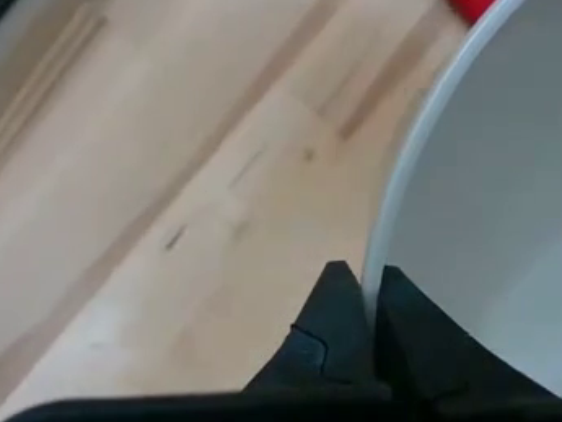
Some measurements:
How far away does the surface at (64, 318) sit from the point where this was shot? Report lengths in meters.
About 0.250 meters

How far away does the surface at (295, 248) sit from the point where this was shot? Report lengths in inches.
About 10.2 inches

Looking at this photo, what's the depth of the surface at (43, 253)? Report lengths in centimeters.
About 24.1 centimeters

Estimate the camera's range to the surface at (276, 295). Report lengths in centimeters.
About 26.3 centimeters

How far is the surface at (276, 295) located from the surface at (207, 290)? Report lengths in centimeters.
About 3.3 centimeters

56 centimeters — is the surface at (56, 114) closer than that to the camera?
Yes

